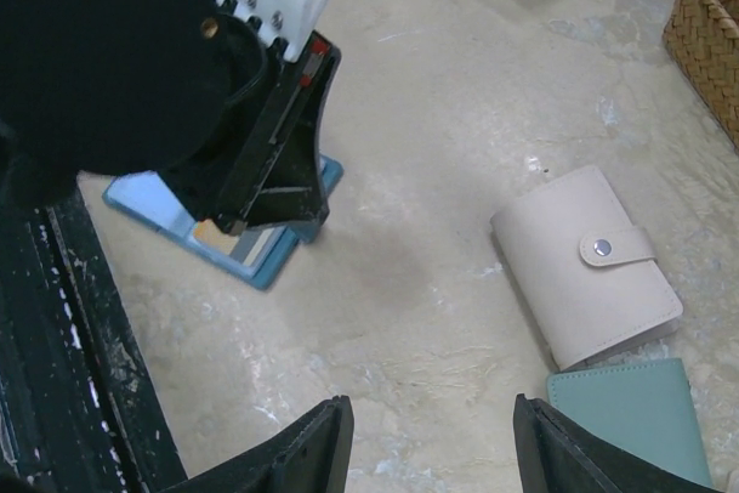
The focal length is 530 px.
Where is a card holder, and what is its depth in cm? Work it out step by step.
Position in the image: (603, 305)
Endpoints: (525, 299), (648, 238)
Apparent size = √((648 − 525)² + (299 − 238)²) = 137 px
Actual size ≈ 7.9 cm
Distance = focal length × actual size ÷ apparent size = 530 × 7.9 ÷ 137 = 30.6 cm
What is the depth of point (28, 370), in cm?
35.8
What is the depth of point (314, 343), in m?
0.340
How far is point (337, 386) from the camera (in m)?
0.329
